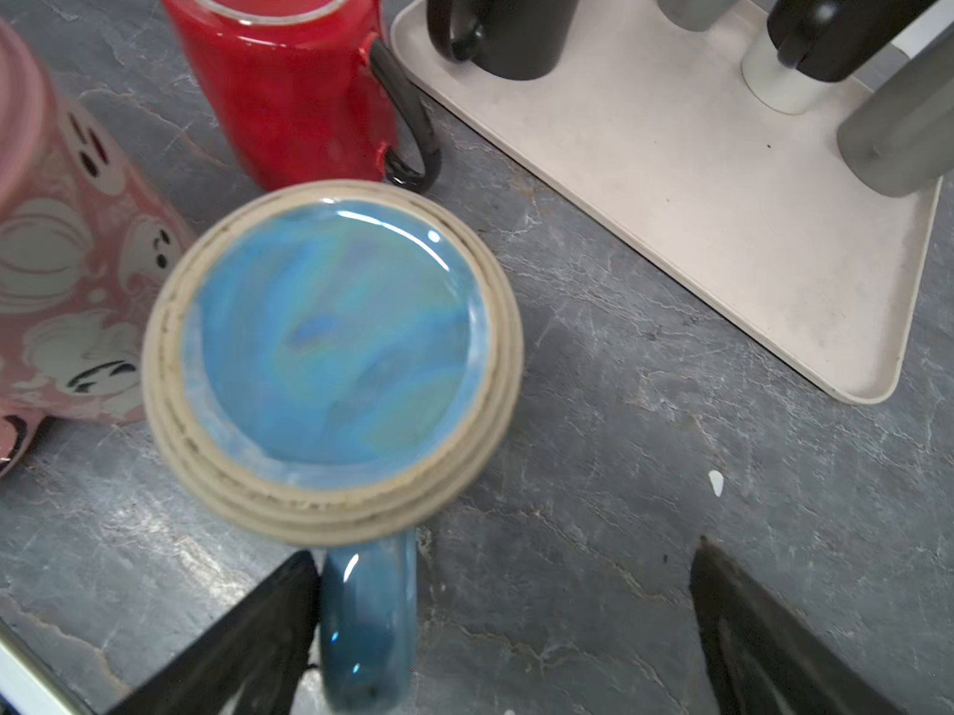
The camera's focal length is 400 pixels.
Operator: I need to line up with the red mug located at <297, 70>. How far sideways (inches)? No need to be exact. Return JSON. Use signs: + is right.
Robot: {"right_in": -3}
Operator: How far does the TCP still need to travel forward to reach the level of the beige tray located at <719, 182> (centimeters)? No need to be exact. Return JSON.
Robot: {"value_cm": 25}
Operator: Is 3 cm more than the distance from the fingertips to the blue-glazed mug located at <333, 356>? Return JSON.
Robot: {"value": false}
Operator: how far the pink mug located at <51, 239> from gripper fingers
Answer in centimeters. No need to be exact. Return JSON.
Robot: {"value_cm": 13}
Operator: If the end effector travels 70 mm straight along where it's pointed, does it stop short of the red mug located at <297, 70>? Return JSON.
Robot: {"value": true}
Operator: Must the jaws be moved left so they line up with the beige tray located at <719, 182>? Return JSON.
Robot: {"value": false}
